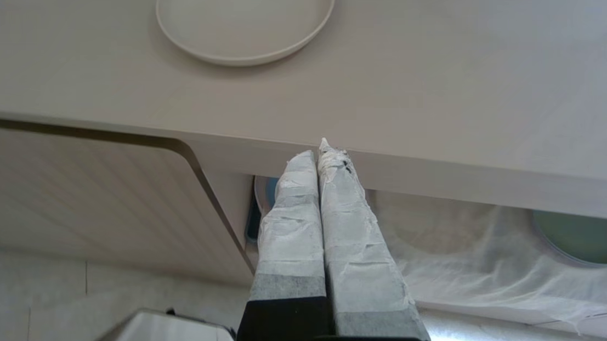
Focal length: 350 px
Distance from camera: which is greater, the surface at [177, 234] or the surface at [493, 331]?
surface at [493, 331]
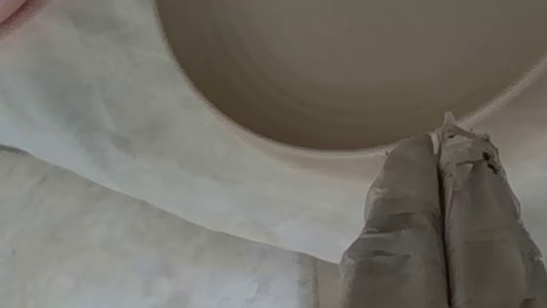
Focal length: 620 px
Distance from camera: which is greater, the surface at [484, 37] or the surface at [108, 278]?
surface at [108, 278]
